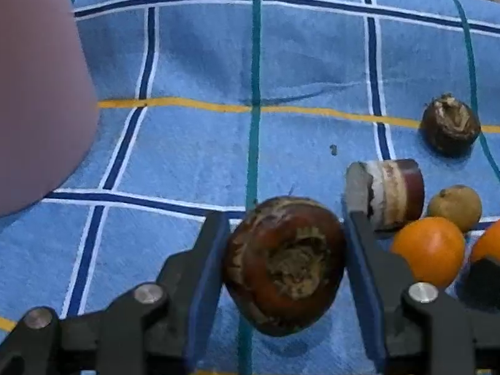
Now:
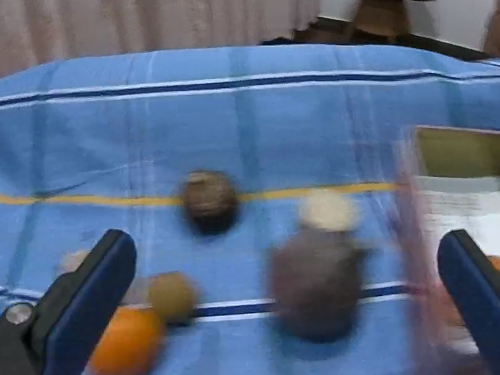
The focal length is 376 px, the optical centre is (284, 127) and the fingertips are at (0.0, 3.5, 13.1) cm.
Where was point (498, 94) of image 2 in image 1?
out of view
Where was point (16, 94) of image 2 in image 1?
out of view
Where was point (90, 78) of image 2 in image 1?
out of view
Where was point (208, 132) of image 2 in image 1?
[442, 63]
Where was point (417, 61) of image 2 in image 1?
out of view
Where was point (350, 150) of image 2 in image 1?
out of view
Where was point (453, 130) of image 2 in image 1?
out of view
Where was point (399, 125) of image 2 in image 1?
out of view
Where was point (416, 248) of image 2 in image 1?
out of view
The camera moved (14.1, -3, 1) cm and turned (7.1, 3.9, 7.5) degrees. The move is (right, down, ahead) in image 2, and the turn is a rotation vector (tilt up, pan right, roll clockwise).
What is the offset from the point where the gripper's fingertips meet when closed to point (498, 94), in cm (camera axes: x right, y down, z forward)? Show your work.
In image 1: out of view, so can't triangulate
Depth ≈ 26.6 cm
Right of the camera ≈ 17.2 cm
Down from the camera ≈ -2.7 cm
From the fingertips = (right, down, depth) - fingertips = (17.2, -2.7, 26.6) - (0.0, 3.5, 13.1) = (17.2, -6.2, 13.5) cm
If I closed now, would that point be between the fingertips? no
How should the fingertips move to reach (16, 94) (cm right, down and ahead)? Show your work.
In image 1: out of view, so can't triangulate
Depth ≈ 24.5 cm
Right of the camera ≈ -21.5 cm
Down from the camera ≈ -2.7 cm
From the fingertips = (right, down, depth) - fingertips = (-21.5, -2.7, 24.5) - (0.0, 3.5, 13.1) = (-21.5, -6.2, 11.4) cm
If I closed now, would that point be between the fingertips? no
